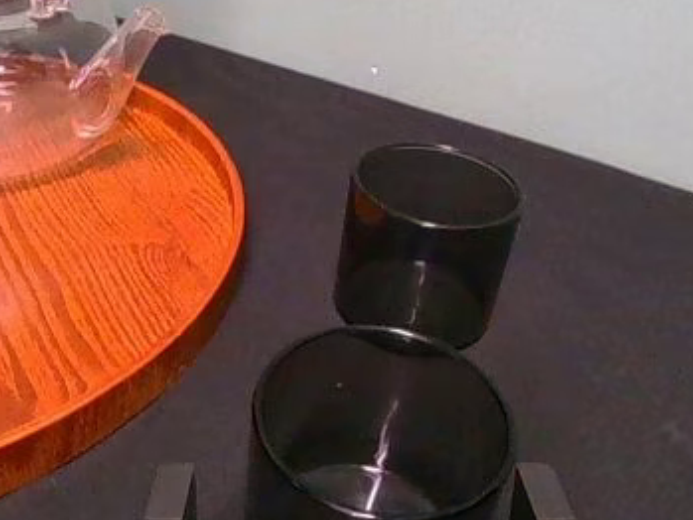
Distance of pixel [231, 80] from the lens? Answer: 50.8 cm
Check if pixel [302, 193] is closer to camera than pixel [0, 155]. Answer: No
Quick one: depth of pixel [151, 215]? Answer: 35.5 cm
Tell me the distance between pixel [231, 80] and pixel [0, 155]. Answer: 19.8 cm
What is the depth value of pixel [203, 278]? Answer: 32.0 cm
How far does pixel [654, 332] lie from the point of view of this shot? Answer: 33.3 cm
Need depth of pixel [499, 350] from the camera. Answer: 31.0 cm
How far do you reckon pixel [499, 350] is from pixel [302, 193]? Answer: 13.8 cm
